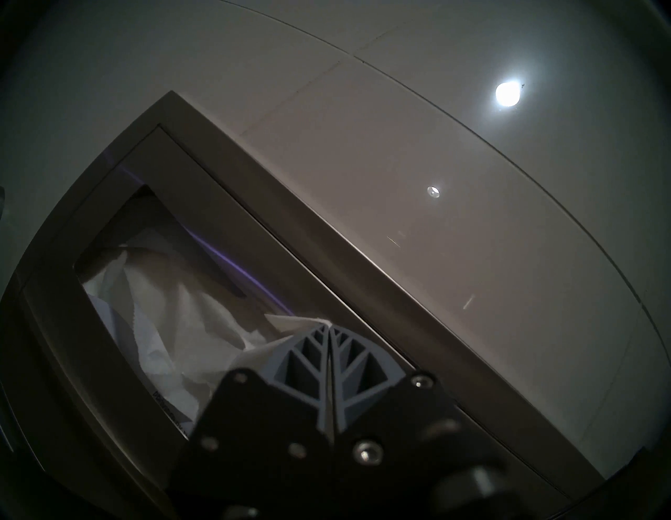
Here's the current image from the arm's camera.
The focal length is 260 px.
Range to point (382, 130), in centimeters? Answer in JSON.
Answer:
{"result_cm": 16.6}
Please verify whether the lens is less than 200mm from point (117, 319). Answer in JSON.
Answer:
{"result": true}
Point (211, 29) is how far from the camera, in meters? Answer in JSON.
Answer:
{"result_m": 0.201}
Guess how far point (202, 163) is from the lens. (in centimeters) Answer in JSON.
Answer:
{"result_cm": 15.6}
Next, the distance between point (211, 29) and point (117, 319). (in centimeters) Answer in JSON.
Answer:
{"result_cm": 26.4}
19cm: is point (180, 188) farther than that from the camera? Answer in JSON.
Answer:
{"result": false}
